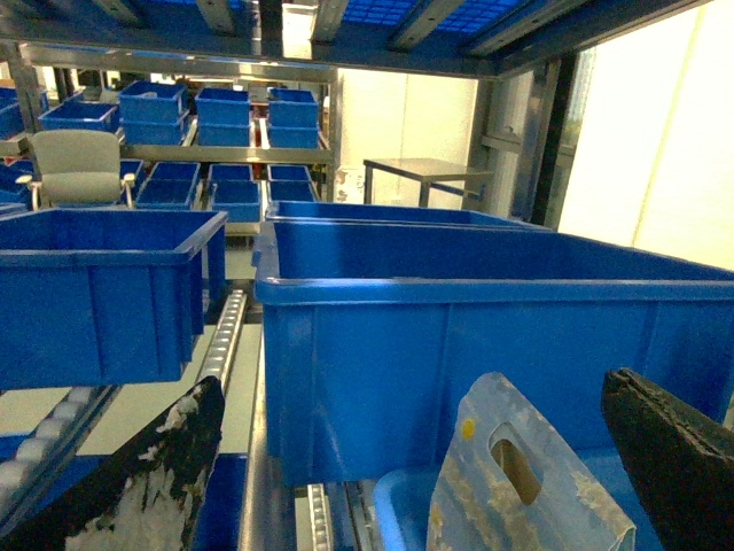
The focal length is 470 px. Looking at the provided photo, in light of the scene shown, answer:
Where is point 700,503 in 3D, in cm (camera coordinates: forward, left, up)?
(7.5, -5.3, -3.6)

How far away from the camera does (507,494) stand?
21.7 cm

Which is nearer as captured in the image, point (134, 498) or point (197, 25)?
point (134, 498)

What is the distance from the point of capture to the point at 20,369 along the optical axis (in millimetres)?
533

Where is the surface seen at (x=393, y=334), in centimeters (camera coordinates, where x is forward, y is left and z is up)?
(34.3, -1.3, -3.8)

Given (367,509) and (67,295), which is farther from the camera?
(67,295)

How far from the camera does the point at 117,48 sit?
2.557ft

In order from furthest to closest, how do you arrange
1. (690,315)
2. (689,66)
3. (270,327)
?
(689,66), (690,315), (270,327)

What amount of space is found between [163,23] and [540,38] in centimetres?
63.5

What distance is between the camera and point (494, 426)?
0.789 feet

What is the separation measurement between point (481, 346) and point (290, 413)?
6.13 inches

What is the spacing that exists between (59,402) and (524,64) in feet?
2.91

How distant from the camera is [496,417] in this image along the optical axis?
0.797 ft

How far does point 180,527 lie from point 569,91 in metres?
0.92

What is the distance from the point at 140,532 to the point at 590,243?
711 millimetres

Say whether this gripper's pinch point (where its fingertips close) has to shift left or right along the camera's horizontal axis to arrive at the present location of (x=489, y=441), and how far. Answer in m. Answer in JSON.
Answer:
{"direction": "right", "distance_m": 0.050}

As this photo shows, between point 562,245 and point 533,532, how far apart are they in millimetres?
616

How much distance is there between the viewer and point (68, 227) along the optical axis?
34.50 inches

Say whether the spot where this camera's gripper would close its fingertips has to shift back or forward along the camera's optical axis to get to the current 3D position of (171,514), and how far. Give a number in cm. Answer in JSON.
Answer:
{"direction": "back", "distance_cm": 2.2}

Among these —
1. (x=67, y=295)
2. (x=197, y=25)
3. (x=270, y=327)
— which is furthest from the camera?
(x=197, y=25)

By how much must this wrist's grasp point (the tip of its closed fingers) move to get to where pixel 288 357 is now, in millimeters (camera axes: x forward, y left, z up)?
(229, 72, -30)

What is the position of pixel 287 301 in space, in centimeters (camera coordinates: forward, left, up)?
(30.8, 6.0, -1.1)

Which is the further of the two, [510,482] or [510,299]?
[510,299]

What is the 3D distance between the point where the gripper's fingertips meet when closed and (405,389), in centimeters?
26.7

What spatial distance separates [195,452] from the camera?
3.33 inches

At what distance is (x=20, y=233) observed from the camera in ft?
2.50

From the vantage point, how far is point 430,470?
378mm
